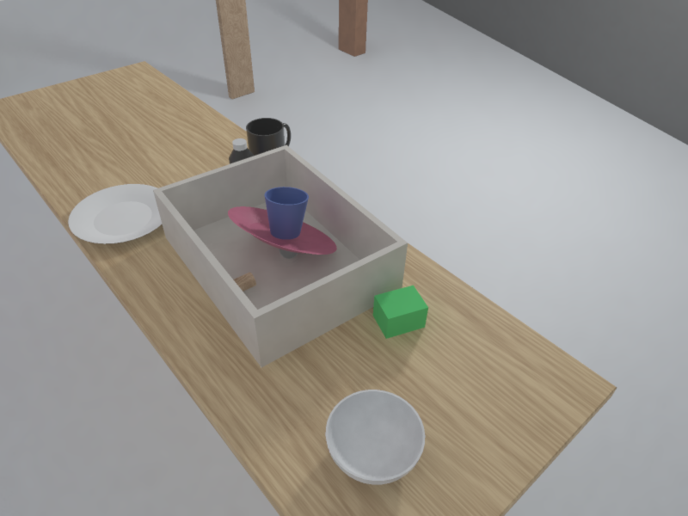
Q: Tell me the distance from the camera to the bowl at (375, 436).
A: 766 mm
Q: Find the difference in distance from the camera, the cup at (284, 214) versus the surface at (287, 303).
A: 150 mm
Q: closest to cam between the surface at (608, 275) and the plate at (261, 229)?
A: the plate at (261, 229)
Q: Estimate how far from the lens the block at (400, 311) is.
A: 884 mm
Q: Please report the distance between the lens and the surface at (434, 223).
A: 2153 mm
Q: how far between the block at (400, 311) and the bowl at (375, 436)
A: 212 mm
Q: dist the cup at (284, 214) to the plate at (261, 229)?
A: 81 mm
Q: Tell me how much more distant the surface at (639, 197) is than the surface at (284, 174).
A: 1139 mm
